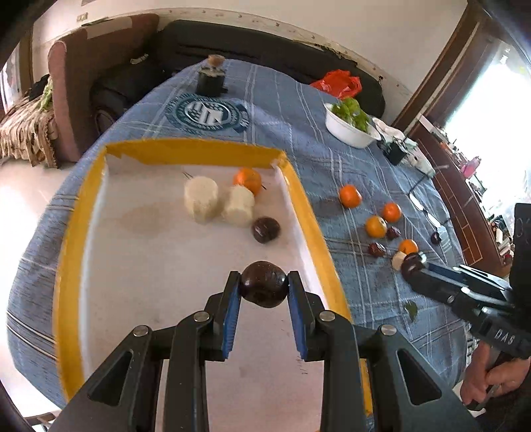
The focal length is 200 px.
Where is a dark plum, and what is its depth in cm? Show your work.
Position in the image: (264, 288)
Endpoints: (240, 284), (287, 284)
Apparent size = 287 − 240 = 47 px
Physical size ≈ 2.6 cm
Depth = focal length × physical size ÷ apparent size = 200 × 2.6 ÷ 47 = 11.1 cm
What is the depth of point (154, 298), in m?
0.149
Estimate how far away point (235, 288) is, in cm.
10.3
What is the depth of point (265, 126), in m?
0.348
